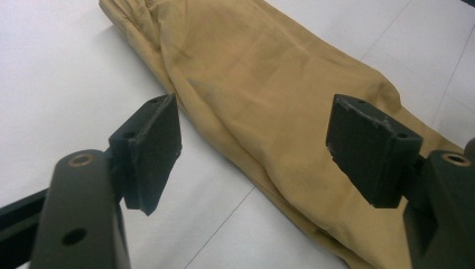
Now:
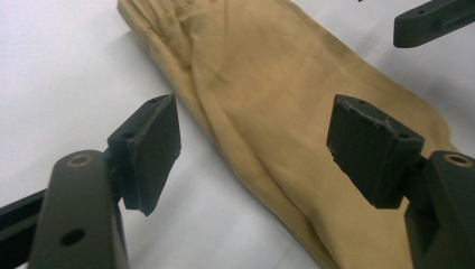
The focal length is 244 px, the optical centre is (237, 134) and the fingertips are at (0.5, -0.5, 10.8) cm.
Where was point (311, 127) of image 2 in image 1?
[265, 91]
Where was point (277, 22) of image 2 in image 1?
[232, 6]
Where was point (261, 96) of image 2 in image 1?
[218, 66]
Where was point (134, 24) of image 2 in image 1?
[113, 16]
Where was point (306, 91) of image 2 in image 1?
[259, 61]
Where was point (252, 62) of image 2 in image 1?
[210, 38]
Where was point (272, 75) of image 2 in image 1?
[228, 49]
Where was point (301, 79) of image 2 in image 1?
[254, 51]
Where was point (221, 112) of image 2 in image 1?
[185, 81]
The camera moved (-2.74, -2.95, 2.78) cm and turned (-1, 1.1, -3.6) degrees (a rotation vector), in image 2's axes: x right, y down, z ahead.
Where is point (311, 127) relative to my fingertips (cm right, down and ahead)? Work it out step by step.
Match in image 1: (265, 91)
Lens distortion: small
Without the rotation = (265, 91) rotated by (1, -1.1, 3.6) degrees = (263, 88)
Disparity in x = 263 - 311 = -48 px
Pixels from centre = 263 - 237 = 26 px
Depth = (focal length × move right - pixels from centre × move ahead) / disparity = (244 × (-2.74) - 26 × 2.78) / (-48) = (-668.56 - 72.28) / (-48) = -740.84 / (-48) = 15.4 cm
Right of the camera = (x - centre x) × depth / focal length = (311 - 237) × 15.4 / 244 = 4.7 cm
Down from the camera = (y - centre y) × depth / focal length = (127 - 134) × 15.4 / 244 = -0.4 cm
Offset = (right, down, depth) - fingertips = (4.7, -0.4, 15.4) - (0.5, -0.5, 10.8) = (4.2, 0.1, 4.6) cm
Is that point where the fingertips would close? no
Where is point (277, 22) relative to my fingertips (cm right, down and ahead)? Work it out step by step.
Match in image 1: (232, 6)
Lens distortion: small
Without the rotation = (232, 6) rotated by (1, -1.1, 3.6) degrees = (236, 0)
Disparity in x = 236 - 277 = -41 px
Pixels from centre = 236 - 237 = -1 px
Depth = (focal length × move right - pixels from centre × move ahead) / disparity = (244 × (-2.74) - (-1) × 2.78) / (-41) = (-668.56 - (-2.78)) / (-41) = -665.78 / (-41) = 16.2 cm
Right of the camera = (x - centre x) × depth / focal length = (277 - 237) × 16.2 / 244 = 2.7 cm
Down from the camera = (y - centre y) × depth / focal length = (22 - 134) × 16.2 / 244 = -7.4 cm
Offset = (right, down, depth) - fingertips = (2.7, -7.4, 16.2) - (0.5, -0.5, 10.8) = (2.2, -6.9, 5.4) cm
Is that point where the fingertips would close? no
